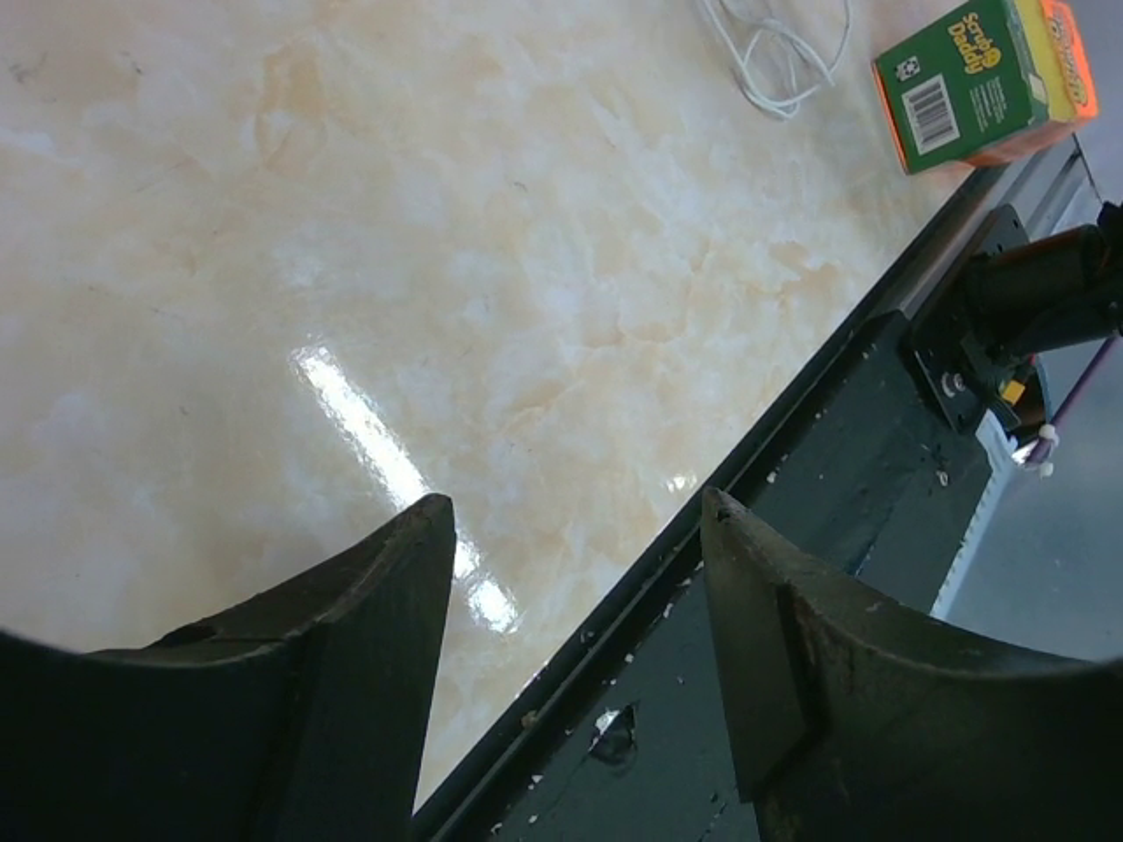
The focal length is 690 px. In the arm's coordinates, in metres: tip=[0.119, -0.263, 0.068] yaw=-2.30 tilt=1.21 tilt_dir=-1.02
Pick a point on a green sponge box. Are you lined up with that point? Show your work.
Green sponge box: at (988, 86)
Spot straight below the gripper: (456, 529)
Offset right in the picture ≈ 0.263 m
Offset up in the picture ≈ 0.235 m
Picture right, in the arm's axes = (cos(yaw), sin(yaw)) = (cos(-2.30), sin(-2.30)) = (-0.666, -0.746)
Picture up, in the arm's axes = (-sin(yaw), cos(yaw)) = (0.746, -0.666)
Move = offset right · picture right + offset up · picture up = 0.263 · (-0.666, -0.746) + 0.235 · (0.746, -0.666) = (0.000, -0.353) m
Goal = tip + move = (0.119, -0.263) + (0.000, -0.353) = (0.119, -0.616) m
Length of the move = √(0.000² + (-0.353)²) = 0.353 m
Lined up (within 0.02 m)? 0.353 ≥ 0.02, so no
